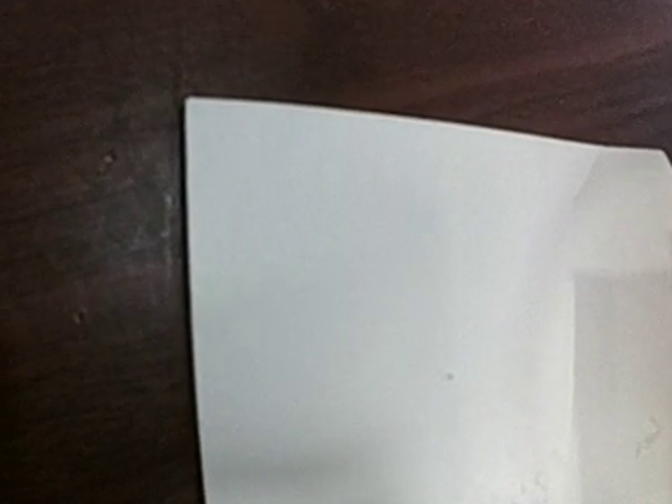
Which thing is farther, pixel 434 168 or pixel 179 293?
pixel 434 168

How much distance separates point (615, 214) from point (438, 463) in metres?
0.082

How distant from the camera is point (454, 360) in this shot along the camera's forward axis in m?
0.122

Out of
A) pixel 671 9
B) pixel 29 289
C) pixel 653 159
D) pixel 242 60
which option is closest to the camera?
pixel 29 289

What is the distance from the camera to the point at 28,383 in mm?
86

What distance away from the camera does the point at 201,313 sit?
0.327 feet

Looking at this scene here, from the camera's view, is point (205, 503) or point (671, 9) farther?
point (671, 9)

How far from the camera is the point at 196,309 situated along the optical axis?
9.9 cm

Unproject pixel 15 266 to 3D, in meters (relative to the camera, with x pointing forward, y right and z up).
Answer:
(0.087, -0.050, -0.002)

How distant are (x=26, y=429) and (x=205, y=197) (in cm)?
4.9

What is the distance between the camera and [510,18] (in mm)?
141

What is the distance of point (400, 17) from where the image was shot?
125mm

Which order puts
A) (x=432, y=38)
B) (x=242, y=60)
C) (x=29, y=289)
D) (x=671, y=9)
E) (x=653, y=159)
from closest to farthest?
(x=29, y=289), (x=242, y=60), (x=432, y=38), (x=653, y=159), (x=671, y=9)

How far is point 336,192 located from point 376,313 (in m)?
0.024

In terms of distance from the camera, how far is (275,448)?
103mm

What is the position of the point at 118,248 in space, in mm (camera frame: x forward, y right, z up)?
(95, -35, 1)

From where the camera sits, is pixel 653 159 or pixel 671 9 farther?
pixel 671 9

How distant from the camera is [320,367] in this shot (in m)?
0.109

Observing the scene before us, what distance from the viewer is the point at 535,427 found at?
131 mm

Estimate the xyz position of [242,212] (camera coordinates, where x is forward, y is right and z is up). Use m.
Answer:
(0.105, -0.016, 0.007)

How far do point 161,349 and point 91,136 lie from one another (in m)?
0.037

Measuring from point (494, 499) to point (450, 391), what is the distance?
2.9 centimetres

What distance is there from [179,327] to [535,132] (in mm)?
95
